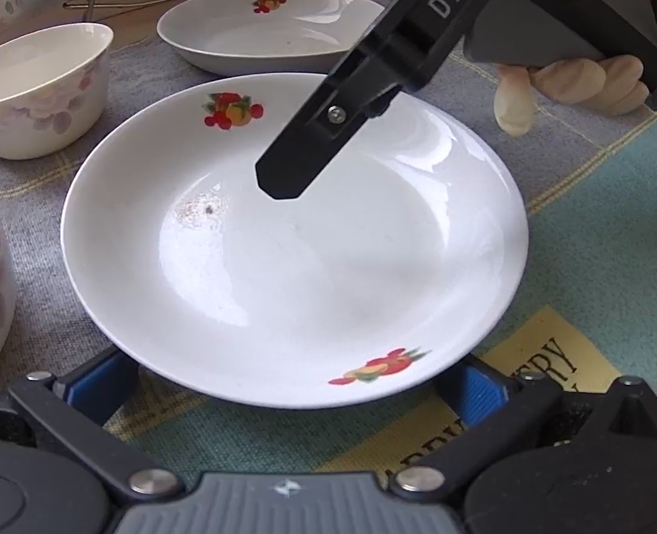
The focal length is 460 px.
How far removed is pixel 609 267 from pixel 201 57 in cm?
26.1

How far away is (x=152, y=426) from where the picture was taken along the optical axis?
0.134 m

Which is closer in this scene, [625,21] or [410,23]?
[410,23]

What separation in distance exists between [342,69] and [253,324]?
8.9 centimetres

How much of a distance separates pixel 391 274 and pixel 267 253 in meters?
0.050

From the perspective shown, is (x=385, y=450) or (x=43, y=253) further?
(x=43, y=253)

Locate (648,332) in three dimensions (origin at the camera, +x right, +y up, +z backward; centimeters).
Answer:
(14.7, -3.2, -17.0)

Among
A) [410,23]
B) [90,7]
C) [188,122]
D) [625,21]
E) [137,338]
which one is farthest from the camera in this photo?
[90,7]

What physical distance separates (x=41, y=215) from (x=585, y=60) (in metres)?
0.261

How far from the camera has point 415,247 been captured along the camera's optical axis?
188mm

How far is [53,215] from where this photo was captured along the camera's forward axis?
19.4cm

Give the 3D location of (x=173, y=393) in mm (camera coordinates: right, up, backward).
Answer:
(-51, -43, -142)

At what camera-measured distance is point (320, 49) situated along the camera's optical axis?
12.60 inches

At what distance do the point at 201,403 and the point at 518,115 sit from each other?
0.554 ft

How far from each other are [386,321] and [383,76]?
3.42 inches

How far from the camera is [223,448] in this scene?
132 mm

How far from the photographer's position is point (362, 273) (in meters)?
0.177

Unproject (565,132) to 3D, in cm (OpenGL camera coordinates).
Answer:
(16.7, 9.0, -27.7)

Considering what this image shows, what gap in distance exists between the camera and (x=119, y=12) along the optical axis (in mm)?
392

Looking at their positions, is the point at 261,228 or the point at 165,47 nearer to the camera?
the point at 261,228

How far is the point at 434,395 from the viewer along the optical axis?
0.493ft

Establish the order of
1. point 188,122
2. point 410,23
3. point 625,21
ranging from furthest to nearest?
1. point 188,122
2. point 625,21
3. point 410,23

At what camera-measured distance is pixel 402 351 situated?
0.471ft
